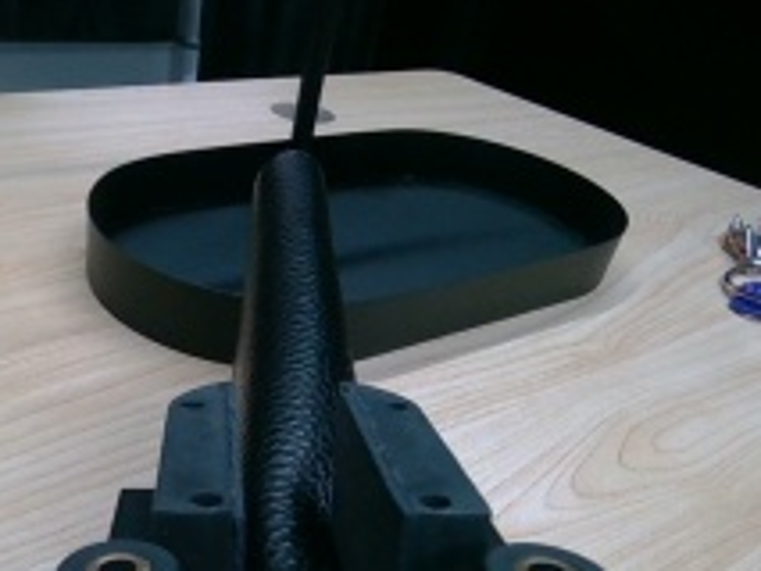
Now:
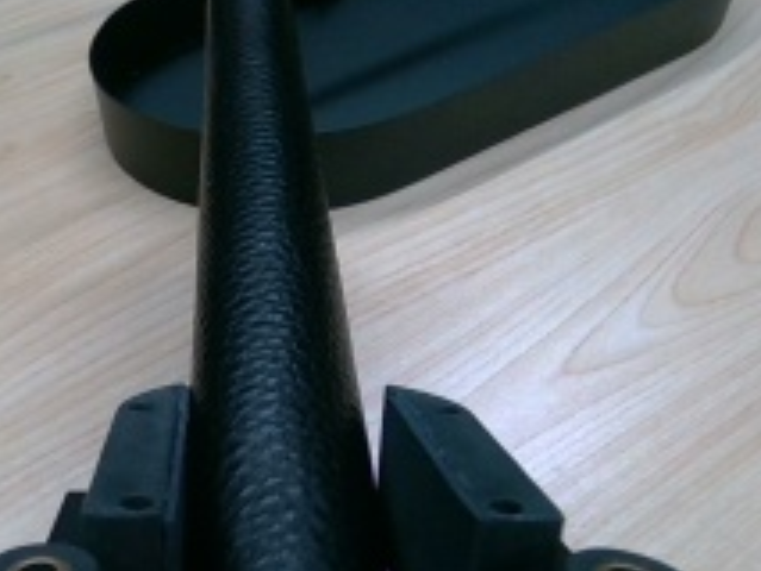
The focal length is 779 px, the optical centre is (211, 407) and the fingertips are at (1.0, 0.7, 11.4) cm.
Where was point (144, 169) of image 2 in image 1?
[122, 305]
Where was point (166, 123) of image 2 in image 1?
[149, 267]
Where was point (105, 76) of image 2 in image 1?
[101, 218]
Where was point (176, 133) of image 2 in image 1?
[158, 278]
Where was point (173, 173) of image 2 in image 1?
[150, 312]
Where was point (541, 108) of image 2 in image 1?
[465, 318]
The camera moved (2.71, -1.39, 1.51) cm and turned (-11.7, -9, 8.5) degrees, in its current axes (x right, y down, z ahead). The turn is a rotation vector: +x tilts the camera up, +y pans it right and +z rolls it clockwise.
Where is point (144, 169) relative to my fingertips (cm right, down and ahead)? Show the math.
Same point in image 1: (122, 305)
Lens distortion: small
With the camera's turn undone = (122, 305) rotated by (11.7, 9, -8.5) degrees = (217, 144)
Shift in x = 217 - 144 = 73 px
Pixels from centre = 217 - 211 = 6 px
Depth = (focal length × move right - pixels from centre × move ahead) / shift = (779 × 2.71 - 6 × 1.51) / 73 = (2111.09 - 9.06) / 73 = 2102.03 / 73 = 28.8 cm
Right of the camera = (x - centre x) × depth / focal length = (144 - 211) × 28.8 / 779 = -2.5 cm
Down from the camera = (y - centre y) × depth / focal length = (169 - 407) × 28.8 / 779 = -8.8 cm
From the fingertips = (right, down, depth) - fingertips = (-2.5, -8.8, 28.8) - (1.0, 0.7, 11.4) = (-3.5, -9.5, 17.4) cm
Would closing now pinch that exact spot? no
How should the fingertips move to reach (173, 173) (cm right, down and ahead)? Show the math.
Same point in image 1: (150, 312)
Lens distortion: small
With the camera's turn undone = (150, 312) rotated by (11.7, 9, -8.5) degrees = (246, 146)
Shift in x = 246 - 173 = 73 px
Pixels from centre = 246 - 211 = 35 px
Depth = (focal length × move right - pixels from centre × move ahead) / shift = (779 × 2.71 - 35 × 1.51) / 73 = (2111.09 - 52.85) / 73 = 2058.24 / 73 = 28.2 cm
Right of the camera = (x - centre x) × depth / focal length = (173 - 211) × 28.2 / 779 = -1.4 cm
Down from the camera = (y - centre y) × depth / focal length = (173 - 407) × 28.2 / 779 = -8.5 cm
From the fingertips = (right, down, depth) - fingertips = (-1.4, -8.5, 28.2) - (1.0, 0.7, 11.4) = (-2.4, -9.2, 16.8) cm
Would closing now pinch that exact spot? no
